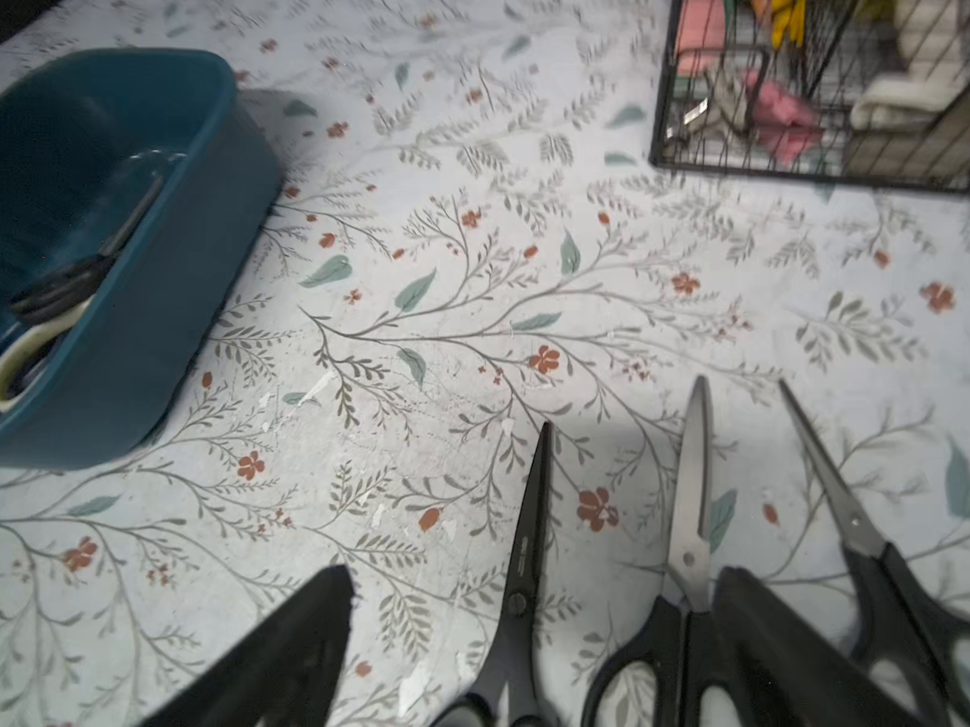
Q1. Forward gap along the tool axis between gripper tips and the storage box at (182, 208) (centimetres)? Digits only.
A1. 16.3

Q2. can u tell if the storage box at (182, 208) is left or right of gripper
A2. left

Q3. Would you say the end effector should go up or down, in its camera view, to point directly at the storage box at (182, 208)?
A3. up

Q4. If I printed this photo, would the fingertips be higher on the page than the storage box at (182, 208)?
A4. no

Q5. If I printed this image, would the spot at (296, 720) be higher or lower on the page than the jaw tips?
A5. lower

